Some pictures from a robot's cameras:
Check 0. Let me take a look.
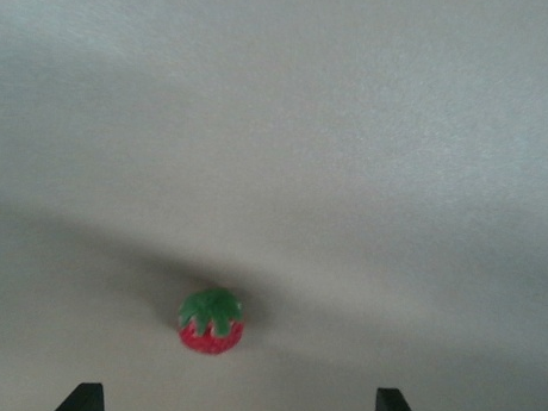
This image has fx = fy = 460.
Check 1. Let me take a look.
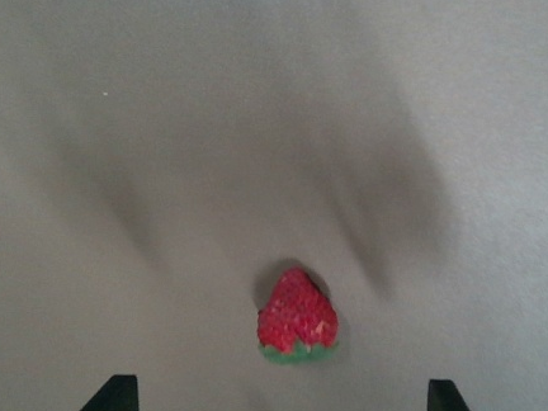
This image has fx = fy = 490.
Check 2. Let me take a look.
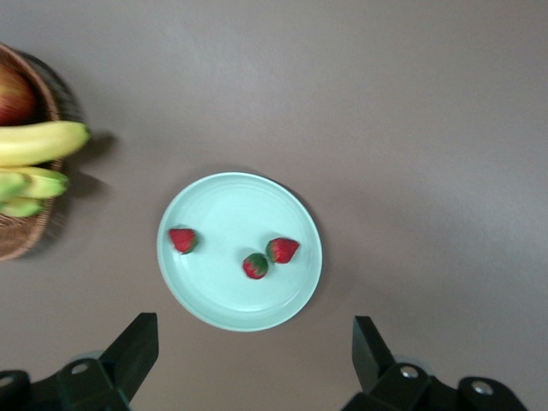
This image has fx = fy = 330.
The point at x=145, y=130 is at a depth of 40 centimetres.
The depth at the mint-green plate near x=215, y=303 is 43 centimetres.
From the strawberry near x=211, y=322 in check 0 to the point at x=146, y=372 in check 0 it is 6 centimetres.
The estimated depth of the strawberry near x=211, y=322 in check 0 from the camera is 20 centimetres.
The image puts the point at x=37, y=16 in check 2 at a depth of 39 centimetres.
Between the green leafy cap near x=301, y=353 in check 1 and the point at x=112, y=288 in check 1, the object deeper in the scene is the point at x=112, y=288 in check 1.
